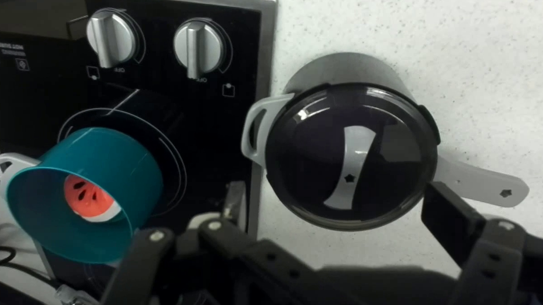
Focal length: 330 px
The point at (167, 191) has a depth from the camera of 14.4 inches.
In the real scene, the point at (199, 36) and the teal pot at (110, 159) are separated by 5.3 inches, point to point.
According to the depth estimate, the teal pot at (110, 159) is 11.4 inches from the camera.
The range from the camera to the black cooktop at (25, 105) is 12.8 inches.
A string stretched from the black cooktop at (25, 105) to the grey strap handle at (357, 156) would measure 12.8 inches.
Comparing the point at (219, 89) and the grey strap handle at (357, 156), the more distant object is the point at (219, 89).
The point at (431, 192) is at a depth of 5.9 inches.
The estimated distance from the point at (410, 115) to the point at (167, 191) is 10.6 inches.
